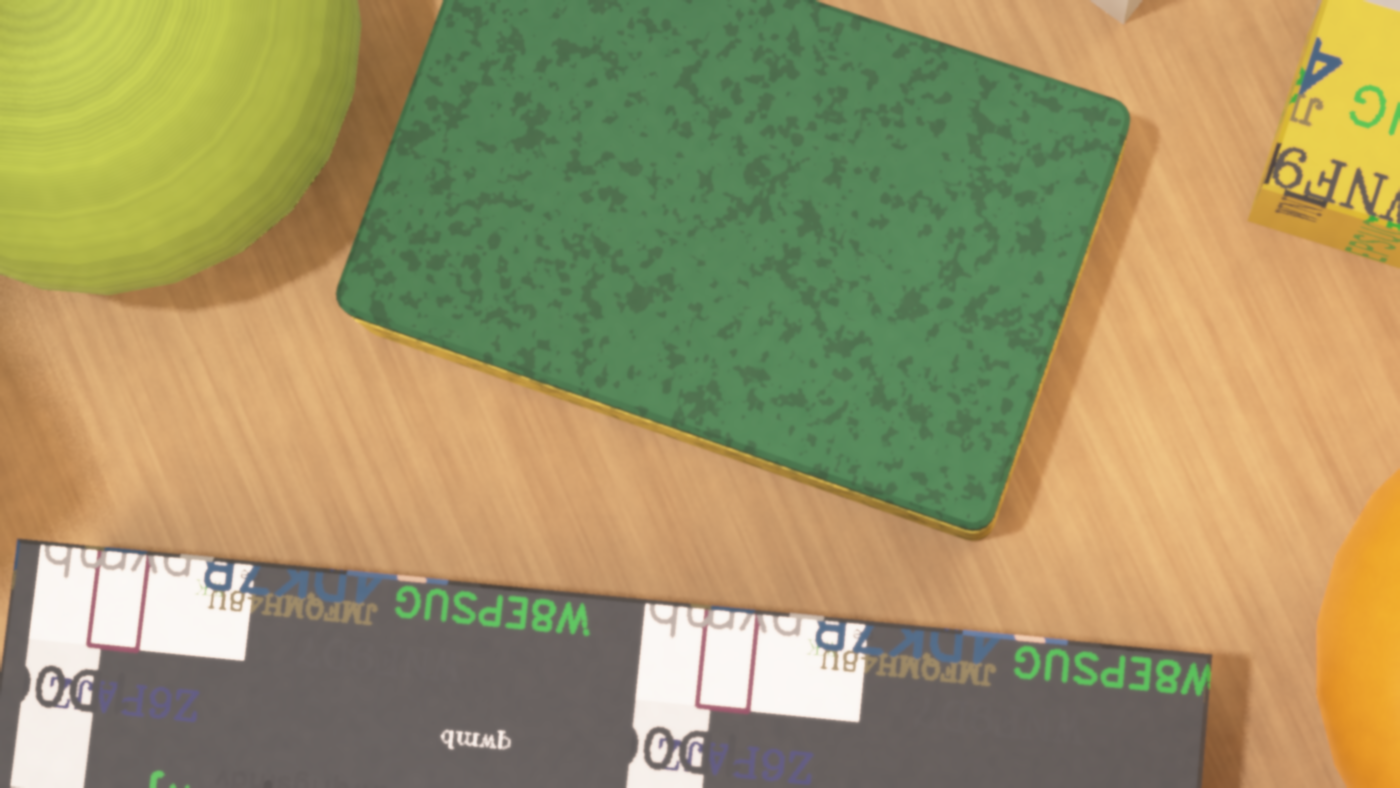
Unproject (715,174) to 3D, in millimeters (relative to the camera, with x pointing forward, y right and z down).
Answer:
(516, 2, -35)

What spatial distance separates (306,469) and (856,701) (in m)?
0.109

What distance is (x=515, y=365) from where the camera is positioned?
1.691 feet

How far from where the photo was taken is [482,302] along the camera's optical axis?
51.7 cm

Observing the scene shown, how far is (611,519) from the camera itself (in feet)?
1.763

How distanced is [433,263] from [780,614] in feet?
0.267

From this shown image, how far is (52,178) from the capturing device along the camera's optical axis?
0.483 metres

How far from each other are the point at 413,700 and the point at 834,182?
0.106m

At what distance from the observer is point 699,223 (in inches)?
20.30

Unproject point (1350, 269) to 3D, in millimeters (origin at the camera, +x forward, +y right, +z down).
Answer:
(532, 107, -21)

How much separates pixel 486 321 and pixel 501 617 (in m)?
0.050

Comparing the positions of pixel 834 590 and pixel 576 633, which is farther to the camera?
pixel 834 590

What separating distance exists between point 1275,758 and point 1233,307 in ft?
0.244

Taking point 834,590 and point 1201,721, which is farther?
point 834,590

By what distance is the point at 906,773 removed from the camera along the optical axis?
490 mm

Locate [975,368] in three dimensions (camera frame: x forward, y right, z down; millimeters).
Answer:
(509, 43, -4)

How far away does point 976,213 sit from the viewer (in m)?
0.512

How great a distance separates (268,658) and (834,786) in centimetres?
9.0

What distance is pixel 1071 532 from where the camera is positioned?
0.531m

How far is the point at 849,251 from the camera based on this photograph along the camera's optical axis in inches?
20.20
